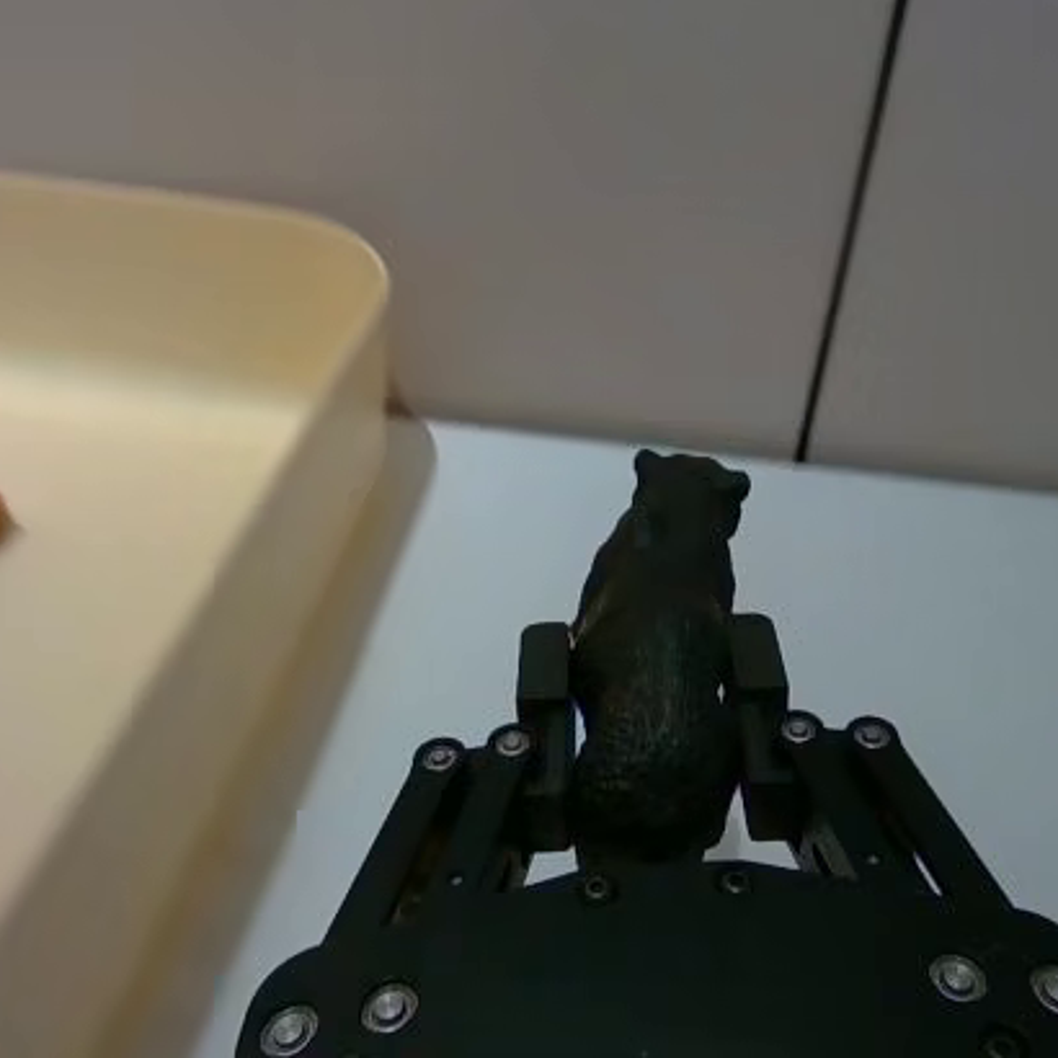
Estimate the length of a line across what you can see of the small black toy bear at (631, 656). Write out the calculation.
True span ≈ 2.5 cm
Endpoints: (570, 655), (727, 660)
Span in the image = √((727 − 570)² + (660 − 655)²) = 157 px
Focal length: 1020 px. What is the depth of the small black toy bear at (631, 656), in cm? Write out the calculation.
Depth = focal length × true span ÷ span in the image = 1020 × 2.5 ÷ 157 = 16.2 cm
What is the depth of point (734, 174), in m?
0.337
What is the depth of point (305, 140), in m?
0.339
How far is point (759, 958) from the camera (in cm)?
10.4
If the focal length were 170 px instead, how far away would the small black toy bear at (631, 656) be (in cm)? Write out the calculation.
Depth = focal length × true span ÷ span in the image = 170 × 2.5 ÷ 157 = 2.7 cm
